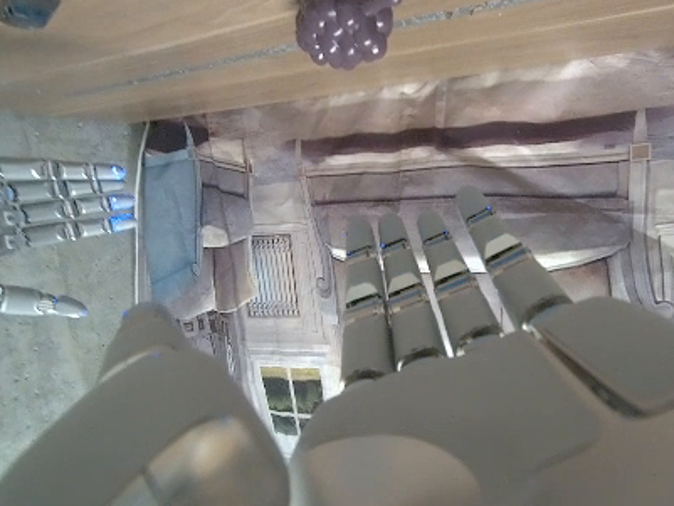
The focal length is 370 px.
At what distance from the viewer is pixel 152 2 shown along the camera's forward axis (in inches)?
14.38

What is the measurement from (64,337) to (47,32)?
2.406ft

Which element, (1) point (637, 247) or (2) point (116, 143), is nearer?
(1) point (637, 247)

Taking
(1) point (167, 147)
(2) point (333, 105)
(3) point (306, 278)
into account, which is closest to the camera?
(2) point (333, 105)

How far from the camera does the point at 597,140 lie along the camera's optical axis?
549 mm

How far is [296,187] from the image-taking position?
815mm

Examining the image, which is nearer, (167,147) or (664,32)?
(664,32)

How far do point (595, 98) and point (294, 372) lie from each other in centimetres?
81.9

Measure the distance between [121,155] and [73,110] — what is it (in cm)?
20.3

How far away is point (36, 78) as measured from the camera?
618 mm

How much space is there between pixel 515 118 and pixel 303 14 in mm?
427

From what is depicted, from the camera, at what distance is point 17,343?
0.888 metres

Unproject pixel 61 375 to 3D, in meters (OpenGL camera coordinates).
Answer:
(-0.624, -0.264, -0.960)

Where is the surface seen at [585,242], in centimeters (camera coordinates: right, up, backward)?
(40.0, 1.5, -54.8)

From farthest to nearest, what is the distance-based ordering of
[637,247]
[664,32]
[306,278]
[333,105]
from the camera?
1. [306,278]
2. [333,105]
3. [637,247]
4. [664,32]

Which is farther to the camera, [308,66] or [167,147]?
[167,147]

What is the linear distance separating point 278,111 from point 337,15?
22.01 inches

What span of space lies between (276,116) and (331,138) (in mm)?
157

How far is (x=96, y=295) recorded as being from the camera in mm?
1022

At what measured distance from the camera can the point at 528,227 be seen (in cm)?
57.6

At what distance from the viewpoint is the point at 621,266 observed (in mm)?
527

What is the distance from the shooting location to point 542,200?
1.906 ft

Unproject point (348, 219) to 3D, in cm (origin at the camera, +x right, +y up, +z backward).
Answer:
(2.7, 5.7, -71.7)
